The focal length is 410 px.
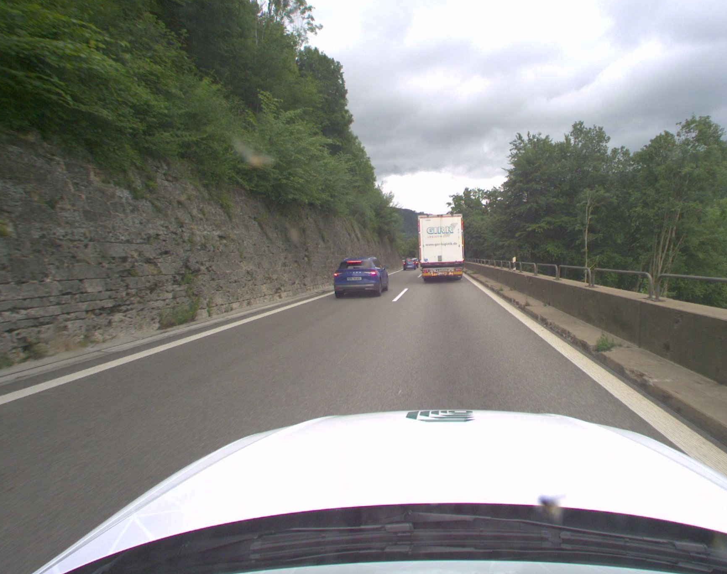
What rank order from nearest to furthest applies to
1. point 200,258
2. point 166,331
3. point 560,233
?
point 166,331
point 200,258
point 560,233

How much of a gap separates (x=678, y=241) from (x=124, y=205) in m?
50.7

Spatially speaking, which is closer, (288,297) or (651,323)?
(651,323)

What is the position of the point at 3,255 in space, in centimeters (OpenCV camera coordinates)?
(-546, -54, 743)

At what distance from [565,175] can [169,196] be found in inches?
1920

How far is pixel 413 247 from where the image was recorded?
73.8 feet

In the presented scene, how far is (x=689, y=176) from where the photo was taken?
111 feet

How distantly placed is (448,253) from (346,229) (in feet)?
40.8

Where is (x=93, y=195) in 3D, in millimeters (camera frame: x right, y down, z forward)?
(-5444, -1913, 9449)

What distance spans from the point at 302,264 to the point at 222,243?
275 inches

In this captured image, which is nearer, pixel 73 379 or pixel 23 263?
pixel 73 379

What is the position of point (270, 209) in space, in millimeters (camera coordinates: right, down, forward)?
(-3816, -3354, 18328)

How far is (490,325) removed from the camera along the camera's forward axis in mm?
8536

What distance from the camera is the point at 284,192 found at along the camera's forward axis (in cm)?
1863

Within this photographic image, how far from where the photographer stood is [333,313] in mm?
11913

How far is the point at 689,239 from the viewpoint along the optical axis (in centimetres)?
4028

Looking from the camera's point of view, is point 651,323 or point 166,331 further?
point 166,331

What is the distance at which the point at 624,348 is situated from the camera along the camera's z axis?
554 cm

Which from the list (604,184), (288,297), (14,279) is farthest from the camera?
(604,184)

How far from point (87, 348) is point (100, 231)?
2544mm

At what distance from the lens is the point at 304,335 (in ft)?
28.1

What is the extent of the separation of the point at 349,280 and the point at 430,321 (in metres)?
6.19

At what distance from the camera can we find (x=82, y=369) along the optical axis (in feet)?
22.5
